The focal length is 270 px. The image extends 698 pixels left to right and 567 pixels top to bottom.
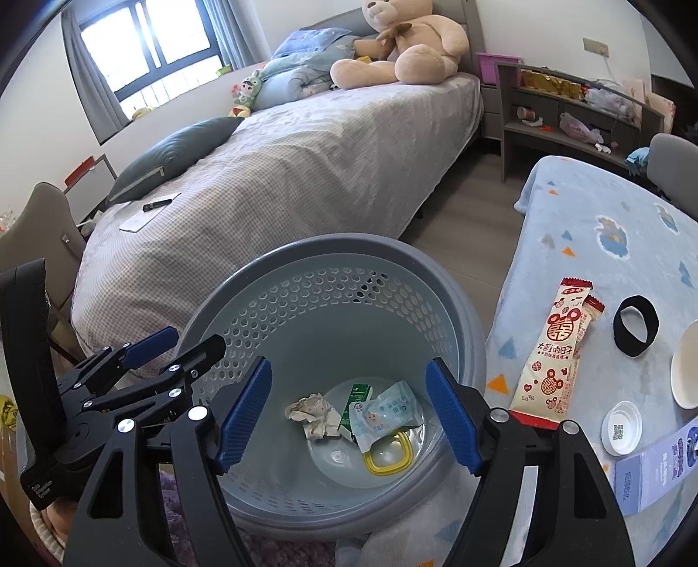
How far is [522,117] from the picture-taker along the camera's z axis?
35.35 inches

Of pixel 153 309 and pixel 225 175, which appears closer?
pixel 153 309

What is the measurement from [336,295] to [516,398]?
0.221 metres

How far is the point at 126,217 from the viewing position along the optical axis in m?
0.490

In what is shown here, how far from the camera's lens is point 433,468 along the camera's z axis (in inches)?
4.30

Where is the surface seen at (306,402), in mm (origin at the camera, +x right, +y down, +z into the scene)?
(-63, 160, 362)

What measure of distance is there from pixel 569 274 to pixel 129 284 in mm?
559

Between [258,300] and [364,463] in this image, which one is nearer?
[258,300]

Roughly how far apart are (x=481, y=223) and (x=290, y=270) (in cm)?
89.0

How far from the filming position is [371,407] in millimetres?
343

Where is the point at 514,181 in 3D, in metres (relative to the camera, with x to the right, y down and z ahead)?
(0.808, -0.543, 1.052)

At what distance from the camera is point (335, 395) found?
400mm

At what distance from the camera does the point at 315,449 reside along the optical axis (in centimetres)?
36.3

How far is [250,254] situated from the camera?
439 millimetres

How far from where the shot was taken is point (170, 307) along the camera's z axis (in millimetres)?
361

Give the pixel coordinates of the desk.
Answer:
[611, 210]

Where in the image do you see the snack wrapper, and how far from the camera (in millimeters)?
(554, 349), 135 millimeters

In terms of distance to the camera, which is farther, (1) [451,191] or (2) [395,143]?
(1) [451,191]

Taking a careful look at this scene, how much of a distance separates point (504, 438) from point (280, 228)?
0.477 m

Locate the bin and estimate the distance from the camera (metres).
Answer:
[436, 279], 0.192 metres
